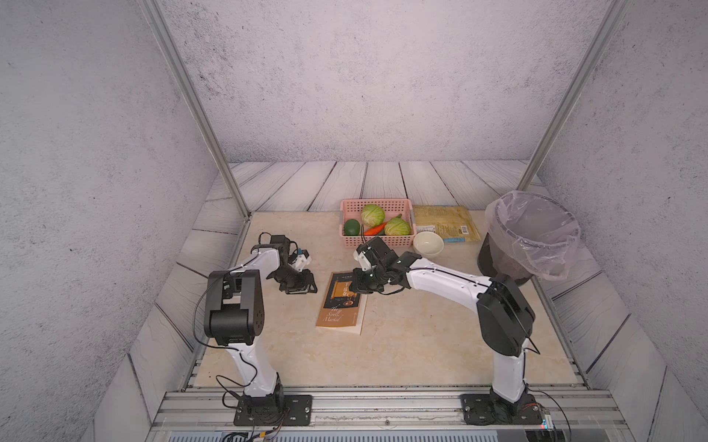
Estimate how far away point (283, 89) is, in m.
0.882
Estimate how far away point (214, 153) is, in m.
1.011
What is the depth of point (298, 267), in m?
0.890
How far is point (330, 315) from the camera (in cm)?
90.5
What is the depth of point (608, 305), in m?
0.776
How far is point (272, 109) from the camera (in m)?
0.930
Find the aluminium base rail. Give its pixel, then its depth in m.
(585, 417), 0.728 m
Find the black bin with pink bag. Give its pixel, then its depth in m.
(528, 232), 0.958 m
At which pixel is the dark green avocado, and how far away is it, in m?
(351, 227), 1.126 m
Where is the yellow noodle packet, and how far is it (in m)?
(455, 223), 1.163 m
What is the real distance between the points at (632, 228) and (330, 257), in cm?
89.6
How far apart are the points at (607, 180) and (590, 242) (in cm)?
18.8
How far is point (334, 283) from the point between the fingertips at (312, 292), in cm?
8.5
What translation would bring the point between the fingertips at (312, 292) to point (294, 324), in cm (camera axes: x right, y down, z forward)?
-4.9, 9.7, -4.1
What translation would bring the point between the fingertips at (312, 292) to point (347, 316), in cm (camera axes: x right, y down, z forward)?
12.5, 6.2, -7.0
